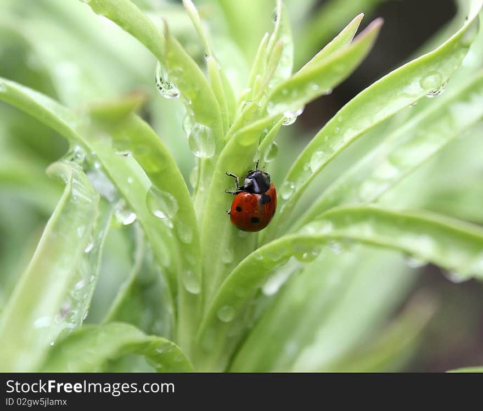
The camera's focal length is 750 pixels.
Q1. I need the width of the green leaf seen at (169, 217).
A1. 4 millimetres

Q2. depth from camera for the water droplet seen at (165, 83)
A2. 80 millimetres

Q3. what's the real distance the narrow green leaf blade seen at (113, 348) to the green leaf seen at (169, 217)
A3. 15 millimetres

